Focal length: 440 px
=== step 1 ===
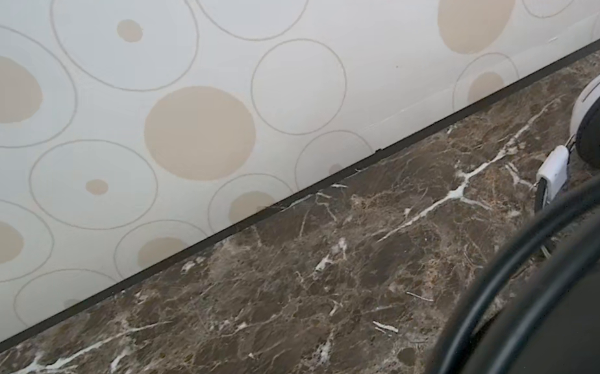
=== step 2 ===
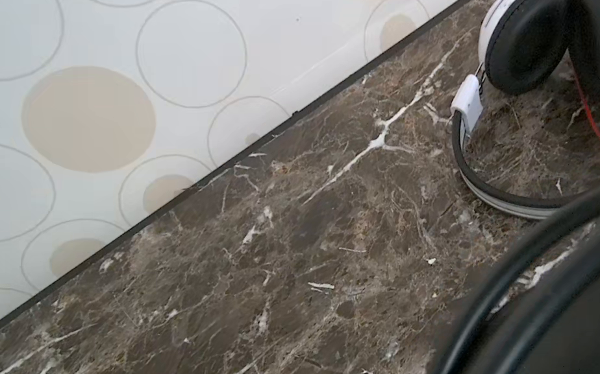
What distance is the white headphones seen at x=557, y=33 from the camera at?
Around 39.2 centimetres.

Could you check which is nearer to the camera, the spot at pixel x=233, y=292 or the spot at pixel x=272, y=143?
That's the spot at pixel x=233, y=292.

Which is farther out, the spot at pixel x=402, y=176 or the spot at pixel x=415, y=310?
The spot at pixel x=402, y=176 is farther.

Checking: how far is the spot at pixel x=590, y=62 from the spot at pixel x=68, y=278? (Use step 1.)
Roughly 66.5 centimetres in a straight line.

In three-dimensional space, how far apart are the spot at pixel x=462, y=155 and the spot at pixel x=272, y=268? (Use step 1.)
It comes to 24.2 centimetres.

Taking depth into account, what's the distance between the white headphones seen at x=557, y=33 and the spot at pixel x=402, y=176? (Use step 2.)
They're about 20.5 centimetres apart.

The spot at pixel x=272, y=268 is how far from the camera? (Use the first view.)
I'd estimate 48.6 centimetres.

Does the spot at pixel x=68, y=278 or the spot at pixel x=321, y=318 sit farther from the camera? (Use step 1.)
The spot at pixel x=68, y=278 lies farther out.

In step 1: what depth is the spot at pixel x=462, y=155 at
It's roughly 48.3 centimetres from the lens.

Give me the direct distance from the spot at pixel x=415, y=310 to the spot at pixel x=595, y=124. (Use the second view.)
I'd say 24.9 centimetres.

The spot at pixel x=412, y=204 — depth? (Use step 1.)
Somewhere near 46.7 centimetres.

